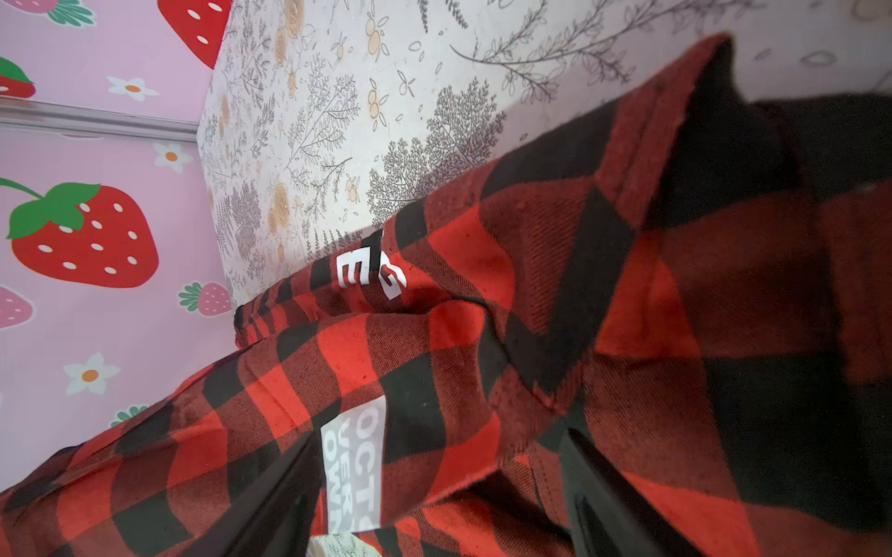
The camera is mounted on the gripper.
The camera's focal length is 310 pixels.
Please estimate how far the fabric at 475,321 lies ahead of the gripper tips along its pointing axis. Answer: ~56 mm
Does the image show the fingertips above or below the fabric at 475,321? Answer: below
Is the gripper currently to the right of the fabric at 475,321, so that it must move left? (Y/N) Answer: N
